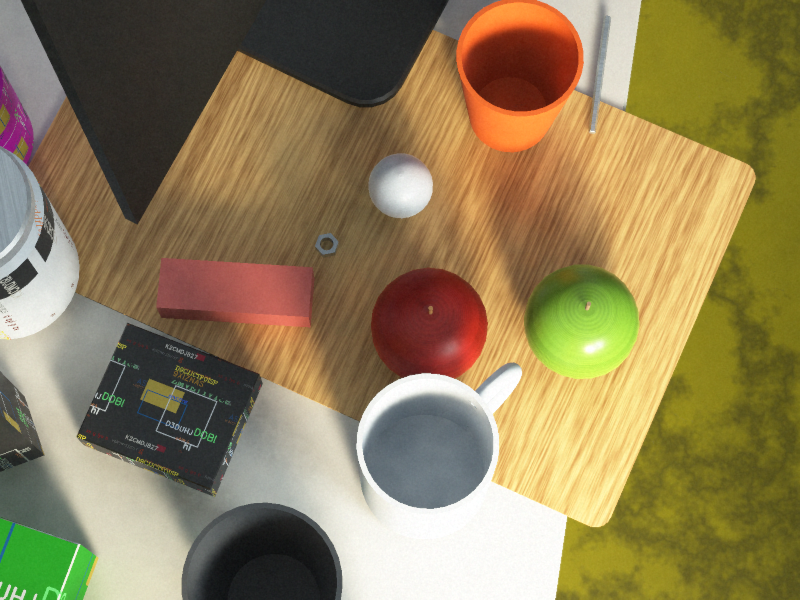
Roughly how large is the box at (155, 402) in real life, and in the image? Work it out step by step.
Physical size ≈ 8.9 cm
Edges: (101, 381), (240, 436)
Apparent size = sqrt((240 - 101)^2 + (436 - 381)^2) = 149 px
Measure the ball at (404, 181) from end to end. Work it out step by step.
Physical size ≈ 3.9 cm
Edges: (378, 208), (423, 163)
Apparent size = sqrt((423 - 378)^2 + (208 - 163)^2) = 64 px
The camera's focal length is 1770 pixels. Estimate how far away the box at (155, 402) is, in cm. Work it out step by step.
Depth = focal length * physical size / apparent size = 1770 * 8.9 / 149 = 105.7 cm
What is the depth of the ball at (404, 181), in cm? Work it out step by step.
Depth = focal length * physical size / apparent size = 1770 * 3.9 / 64 = 107.9 cm
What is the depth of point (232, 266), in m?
1.073
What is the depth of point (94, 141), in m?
0.884
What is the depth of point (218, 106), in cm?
112.6
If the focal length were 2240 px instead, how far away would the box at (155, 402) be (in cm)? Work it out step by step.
Depth = focal length * physical size / apparent size = 2240 * 8.9 / 149 = 133.8 cm
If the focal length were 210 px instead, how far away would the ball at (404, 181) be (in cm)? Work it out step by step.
Depth = focal length * physical size / apparent size = 210 * 3.9 / 64 = 12.8 cm
